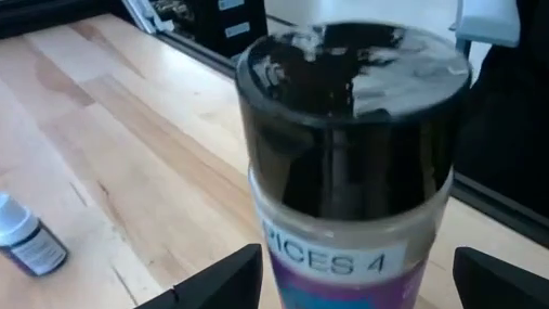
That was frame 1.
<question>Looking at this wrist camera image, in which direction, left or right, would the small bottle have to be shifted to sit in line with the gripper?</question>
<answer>Right</answer>
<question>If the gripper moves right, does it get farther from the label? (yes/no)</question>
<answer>Yes</answer>
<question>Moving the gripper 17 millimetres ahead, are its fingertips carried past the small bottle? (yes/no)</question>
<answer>No</answer>
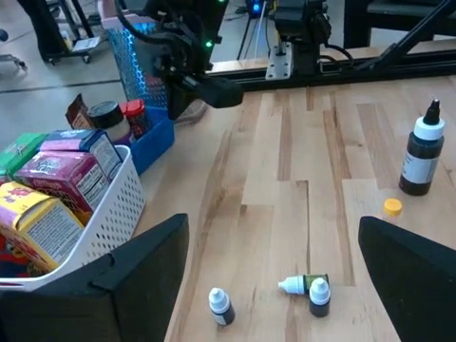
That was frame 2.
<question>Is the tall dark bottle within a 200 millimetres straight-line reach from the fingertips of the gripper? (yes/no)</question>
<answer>No</answer>
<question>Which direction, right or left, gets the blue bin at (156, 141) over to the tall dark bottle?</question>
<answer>Right</answer>
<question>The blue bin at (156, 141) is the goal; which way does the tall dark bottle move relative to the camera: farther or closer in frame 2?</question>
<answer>Farther</answer>
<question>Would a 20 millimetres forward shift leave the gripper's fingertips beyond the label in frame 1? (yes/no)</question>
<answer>No</answer>
